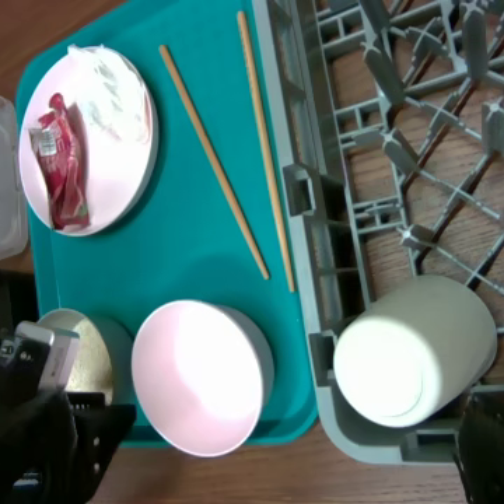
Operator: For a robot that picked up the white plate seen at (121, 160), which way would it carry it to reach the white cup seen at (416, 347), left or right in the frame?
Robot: right
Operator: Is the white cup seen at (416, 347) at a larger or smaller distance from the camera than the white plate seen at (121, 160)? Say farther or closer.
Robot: closer
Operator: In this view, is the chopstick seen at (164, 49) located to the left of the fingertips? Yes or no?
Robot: yes
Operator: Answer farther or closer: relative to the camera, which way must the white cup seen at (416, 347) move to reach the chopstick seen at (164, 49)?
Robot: farther
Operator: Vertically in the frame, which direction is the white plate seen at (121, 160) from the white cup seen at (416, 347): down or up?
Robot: up
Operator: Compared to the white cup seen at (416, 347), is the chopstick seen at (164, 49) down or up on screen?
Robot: up
